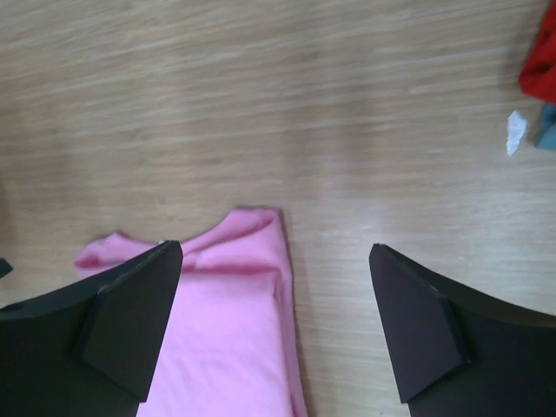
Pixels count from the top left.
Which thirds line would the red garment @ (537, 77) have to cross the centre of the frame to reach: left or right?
Left.

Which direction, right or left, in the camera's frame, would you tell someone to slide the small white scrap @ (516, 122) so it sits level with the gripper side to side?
Left.

